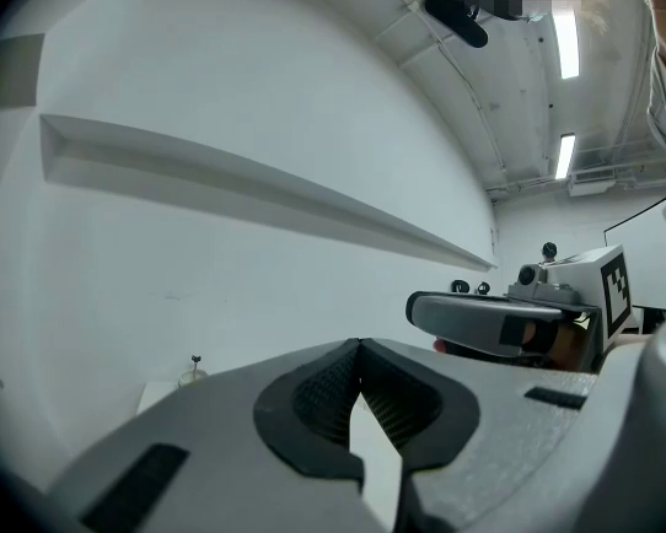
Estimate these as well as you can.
which farther the surface at (514, 179) or the surface at (390, 252): surface at (514, 179)
range to the surface at (198, 290) (m): 0.57
the surface at (485, 102) observed depth (m): 1.30
additional distance the surface at (524, 235) beyond the surface at (417, 194) (m): 1.66
the surface at (481, 205) depth estimate (m): 2.35
distance between the surface at (198, 290) and the surface at (485, 102) (m): 3.18
